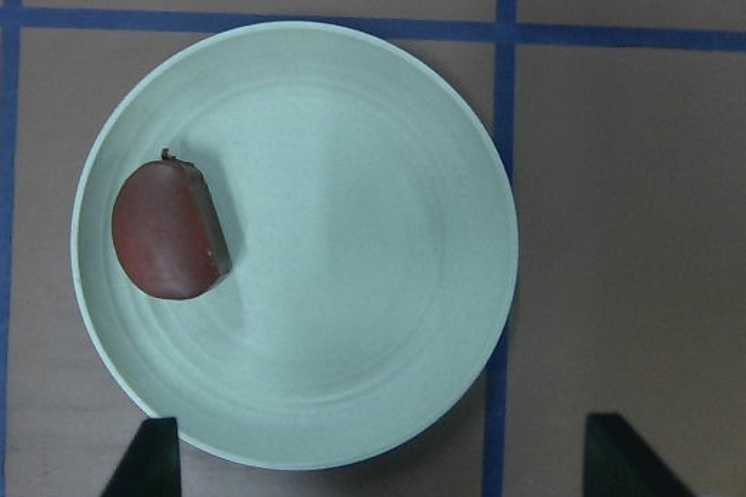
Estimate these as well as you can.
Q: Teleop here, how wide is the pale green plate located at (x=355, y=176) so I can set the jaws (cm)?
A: 20.0
